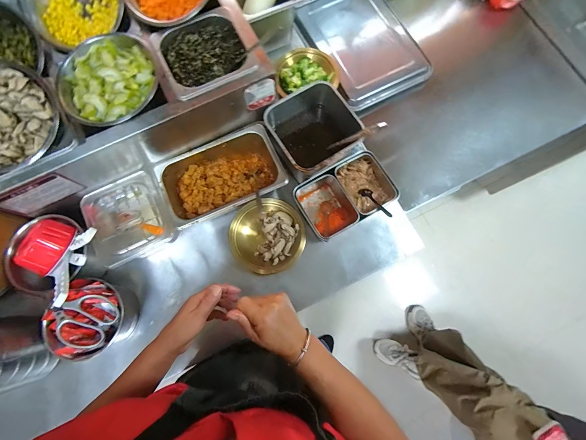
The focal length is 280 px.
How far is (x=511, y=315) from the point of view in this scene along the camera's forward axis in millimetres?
1469

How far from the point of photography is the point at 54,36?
548mm

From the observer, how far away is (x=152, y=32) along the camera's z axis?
57.1 cm

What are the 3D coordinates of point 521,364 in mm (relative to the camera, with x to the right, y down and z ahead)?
(1108, 701, 1382)

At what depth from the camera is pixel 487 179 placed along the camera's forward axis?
130.6 cm

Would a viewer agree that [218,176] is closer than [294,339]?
No

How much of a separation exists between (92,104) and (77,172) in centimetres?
13.4

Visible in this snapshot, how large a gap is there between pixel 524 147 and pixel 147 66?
0.963 metres

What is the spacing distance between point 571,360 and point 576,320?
192mm

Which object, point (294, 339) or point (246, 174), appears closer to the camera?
point (294, 339)

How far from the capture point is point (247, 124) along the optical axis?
657mm

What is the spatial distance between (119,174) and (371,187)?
577 millimetres

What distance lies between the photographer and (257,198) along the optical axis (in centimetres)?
60.6

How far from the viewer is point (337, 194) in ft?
2.361

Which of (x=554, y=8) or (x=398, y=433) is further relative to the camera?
(x=554, y=8)

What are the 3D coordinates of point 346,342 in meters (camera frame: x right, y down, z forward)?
(0.260, 0.596, 1.383)

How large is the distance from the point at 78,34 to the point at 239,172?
1.322 ft

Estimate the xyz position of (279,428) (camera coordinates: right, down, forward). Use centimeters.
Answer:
(-1.3, 20.6, 28.2)

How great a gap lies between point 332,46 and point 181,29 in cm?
53.8

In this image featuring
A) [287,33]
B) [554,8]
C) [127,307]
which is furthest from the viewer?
[554,8]

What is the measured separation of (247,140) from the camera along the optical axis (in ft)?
2.220

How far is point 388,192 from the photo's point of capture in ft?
2.288

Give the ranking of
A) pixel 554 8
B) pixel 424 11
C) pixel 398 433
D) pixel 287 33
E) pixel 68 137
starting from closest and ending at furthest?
pixel 398 433 < pixel 68 137 < pixel 287 33 < pixel 554 8 < pixel 424 11
